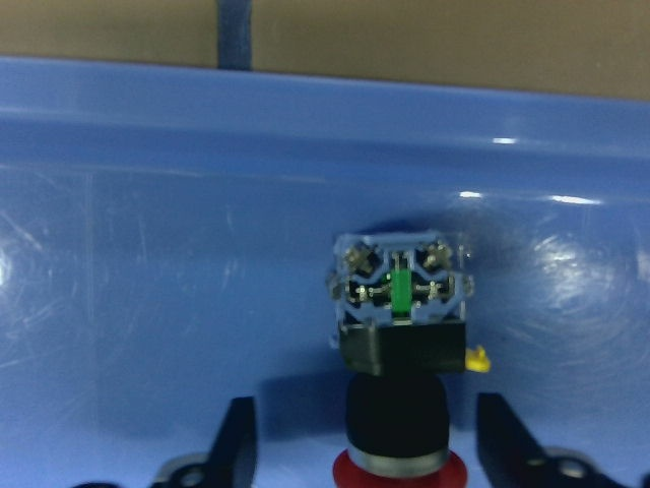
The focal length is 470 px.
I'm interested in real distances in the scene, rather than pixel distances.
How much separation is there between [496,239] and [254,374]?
0.09 meters

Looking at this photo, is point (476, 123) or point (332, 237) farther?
point (332, 237)

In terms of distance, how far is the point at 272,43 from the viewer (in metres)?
0.14

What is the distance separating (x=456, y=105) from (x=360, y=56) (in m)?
0.04

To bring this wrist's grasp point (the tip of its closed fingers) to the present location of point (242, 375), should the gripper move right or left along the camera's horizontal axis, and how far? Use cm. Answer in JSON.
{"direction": "left", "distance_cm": 4.0}

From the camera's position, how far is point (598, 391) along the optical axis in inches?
6.25

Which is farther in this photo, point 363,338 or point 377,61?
point 377,61

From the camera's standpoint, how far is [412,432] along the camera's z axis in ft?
0.40

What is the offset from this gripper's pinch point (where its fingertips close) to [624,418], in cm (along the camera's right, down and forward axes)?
(8.9, 0.2, 0.0)

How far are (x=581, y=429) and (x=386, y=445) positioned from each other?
8.1 centimetres

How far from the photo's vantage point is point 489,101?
115mm

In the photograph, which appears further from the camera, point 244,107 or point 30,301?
point 30,301

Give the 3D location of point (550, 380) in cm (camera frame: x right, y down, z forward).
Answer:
(7.4, 4.5, 15.7)

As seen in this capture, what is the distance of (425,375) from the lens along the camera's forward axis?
126 mm

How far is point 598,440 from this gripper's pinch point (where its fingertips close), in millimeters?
81

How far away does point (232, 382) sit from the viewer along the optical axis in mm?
151

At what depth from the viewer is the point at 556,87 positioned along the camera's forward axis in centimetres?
14.6

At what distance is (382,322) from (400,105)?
5.5cm

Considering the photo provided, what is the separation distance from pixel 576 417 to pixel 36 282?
18.0 centimetres

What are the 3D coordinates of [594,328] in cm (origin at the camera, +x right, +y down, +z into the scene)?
(8.8, 2.7, 15.6)

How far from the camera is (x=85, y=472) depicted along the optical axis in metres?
0.15

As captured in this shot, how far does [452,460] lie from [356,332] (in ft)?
0.16

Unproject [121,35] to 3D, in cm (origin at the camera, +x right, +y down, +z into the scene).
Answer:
(-6.0, -6.1, 13.7)

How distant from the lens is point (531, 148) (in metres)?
0.12
